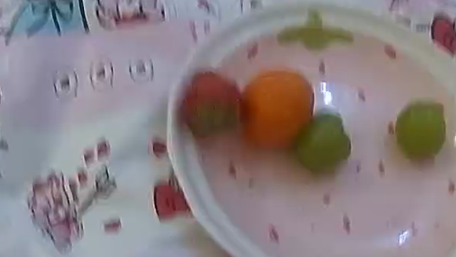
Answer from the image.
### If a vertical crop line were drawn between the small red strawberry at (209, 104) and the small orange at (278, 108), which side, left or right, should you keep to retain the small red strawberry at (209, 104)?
left

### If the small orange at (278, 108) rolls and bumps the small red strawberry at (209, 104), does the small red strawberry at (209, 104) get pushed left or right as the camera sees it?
left

